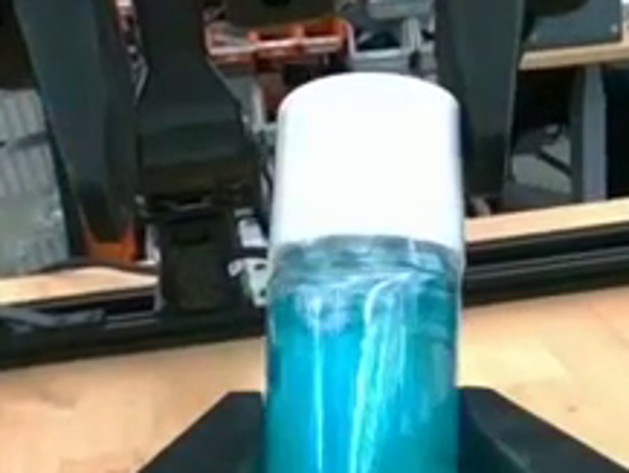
Prompt: Distance of pixel (526, 163) from the lens? Roughly is fine.
Response: 294 centimetres.

Prompt: How far into the scene is pixel (256, 65), counting from the camera? Roughly is fine.
Response: 213 centimetres.

Prompt: how far away is pixel (36, 36) from pixel (297, 114)
Roughly is fine.
Response: 4 centimetres.

Prompt: Which lies at the greater depth: pixel (523, 387) or pixel (450, 15)?
Response: Pixel (523, 387).

Prompt: From where the camera sits, does pixel (415, 190) lie nearer than pixel (36, 36)? (Y/N)
Response: Y.

Prompt: Estimate the camera's range to pixel (297, 114). Roughly is fine.
Response: 11 centimetres.

